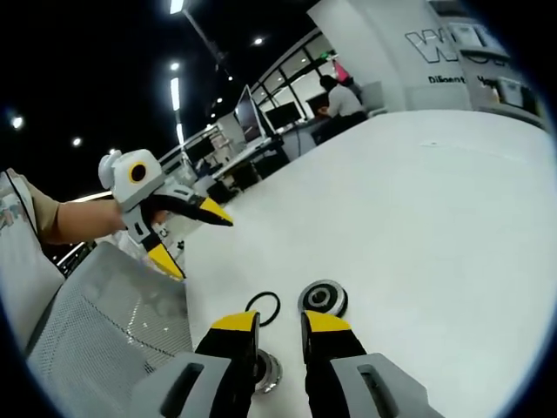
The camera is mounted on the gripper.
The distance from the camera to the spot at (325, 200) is 12.6 in.
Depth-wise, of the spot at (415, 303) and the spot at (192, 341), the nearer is the spot at (415, 303).
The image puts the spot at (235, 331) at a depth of 3.1 in.
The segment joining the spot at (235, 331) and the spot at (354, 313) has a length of 4.2 in.
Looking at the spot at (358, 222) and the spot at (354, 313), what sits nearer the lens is the spot at (354, 313).
